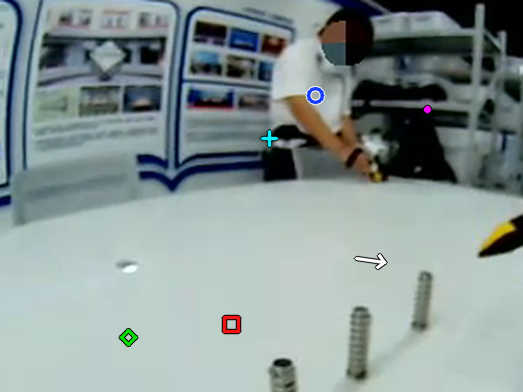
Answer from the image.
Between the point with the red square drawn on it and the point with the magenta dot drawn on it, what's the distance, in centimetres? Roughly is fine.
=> 255 cm.
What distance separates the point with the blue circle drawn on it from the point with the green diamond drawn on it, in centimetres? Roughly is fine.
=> 137 cm.
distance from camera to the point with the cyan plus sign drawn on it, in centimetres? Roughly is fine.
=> 295 cm.
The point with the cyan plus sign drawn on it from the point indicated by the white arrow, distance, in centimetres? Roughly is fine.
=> 250 cm.
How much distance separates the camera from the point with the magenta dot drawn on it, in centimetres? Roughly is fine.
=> 244 cm.
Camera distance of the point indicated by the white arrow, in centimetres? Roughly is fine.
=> 51 cm.
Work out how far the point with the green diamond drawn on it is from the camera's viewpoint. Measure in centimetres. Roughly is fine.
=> 32 cm.
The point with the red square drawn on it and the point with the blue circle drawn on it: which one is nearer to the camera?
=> The point with the red square drawn on it.
